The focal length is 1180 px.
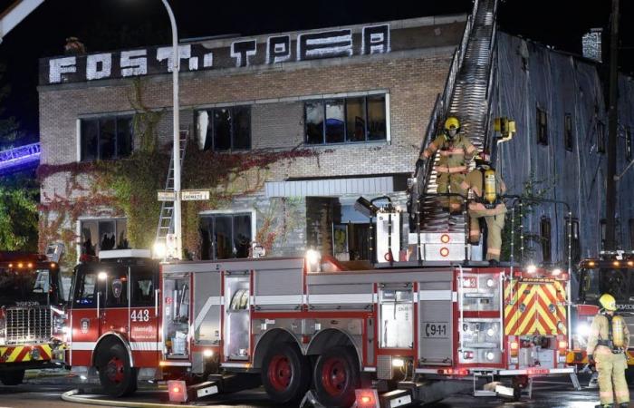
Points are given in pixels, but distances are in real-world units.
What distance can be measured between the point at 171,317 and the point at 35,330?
13.2 ft

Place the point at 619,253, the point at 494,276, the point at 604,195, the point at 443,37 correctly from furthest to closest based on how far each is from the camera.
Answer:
the point at 604,195 > the point at 443,37 > the point at 619,253 > the point at 494,276

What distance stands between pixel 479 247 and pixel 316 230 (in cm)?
955

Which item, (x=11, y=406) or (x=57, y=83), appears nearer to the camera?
(x=11, y=406)

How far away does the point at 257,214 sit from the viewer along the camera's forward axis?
32.2m

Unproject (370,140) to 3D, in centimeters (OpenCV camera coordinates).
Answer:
(142, -168, 3105)

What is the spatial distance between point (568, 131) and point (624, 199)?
6.30 metres

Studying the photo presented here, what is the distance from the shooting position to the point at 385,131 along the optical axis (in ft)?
101

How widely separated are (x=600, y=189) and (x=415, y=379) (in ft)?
78.4

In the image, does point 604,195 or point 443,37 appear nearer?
point 443,37

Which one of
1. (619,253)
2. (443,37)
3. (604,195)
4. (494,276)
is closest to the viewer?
(494,276)

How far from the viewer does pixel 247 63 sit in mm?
32344

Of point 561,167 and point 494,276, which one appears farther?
point 561,167

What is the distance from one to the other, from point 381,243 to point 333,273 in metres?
1.08

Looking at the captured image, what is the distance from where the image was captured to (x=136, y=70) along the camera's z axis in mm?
33844

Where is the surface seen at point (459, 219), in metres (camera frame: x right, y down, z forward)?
(2.26, 0.25, 18.70)

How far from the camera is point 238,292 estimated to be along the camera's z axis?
704 inches

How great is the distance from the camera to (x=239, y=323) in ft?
58.3

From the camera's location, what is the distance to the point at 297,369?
55.3ft

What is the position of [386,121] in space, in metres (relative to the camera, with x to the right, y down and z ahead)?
(1.80, -2.16, 30.75)

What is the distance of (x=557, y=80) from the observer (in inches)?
1366

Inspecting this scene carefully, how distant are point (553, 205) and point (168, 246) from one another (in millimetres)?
14552

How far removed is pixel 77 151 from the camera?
115 feet
